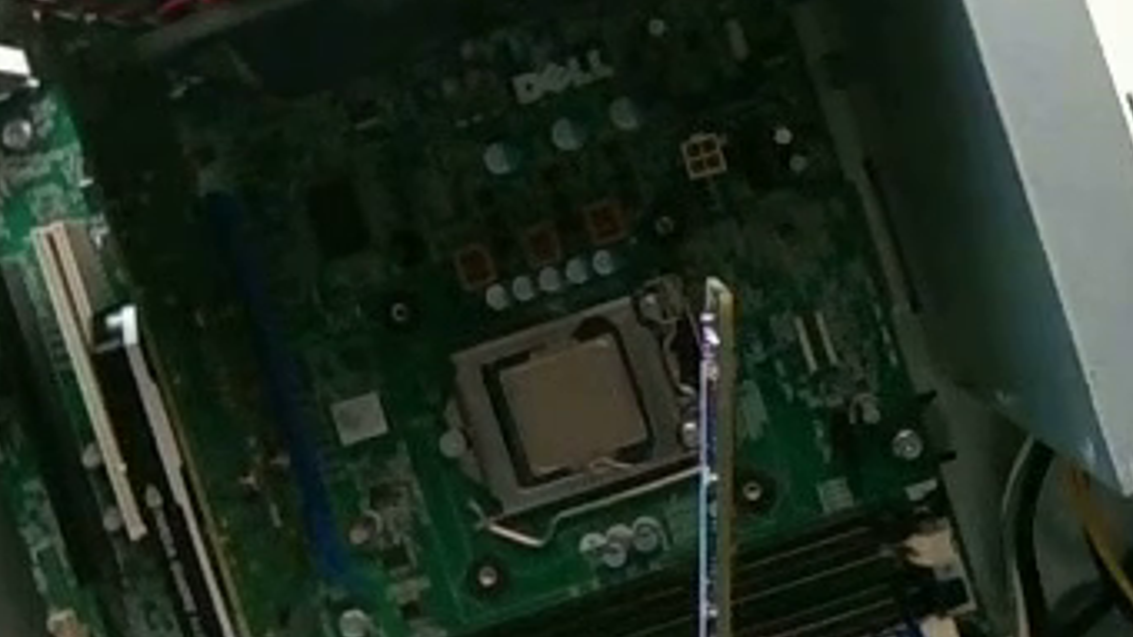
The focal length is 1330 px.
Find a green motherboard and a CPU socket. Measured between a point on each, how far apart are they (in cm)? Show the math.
Green motherboard: pixel (388, 295), depth ≈ 35.4 cm
CPU socket: pixel (564, 405), depth ≈ 34.9 cm
Offset across the image ≈ 5.5 cm
Depth offset = 35.4 - 34.9 = 0.5 cm
Distance = √(offset across the image² + depth offset²) = √(5.5² + 0.5²) = 5.5 cm
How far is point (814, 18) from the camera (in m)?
0.35
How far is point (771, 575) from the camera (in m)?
0.35
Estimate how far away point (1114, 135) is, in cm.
21.1
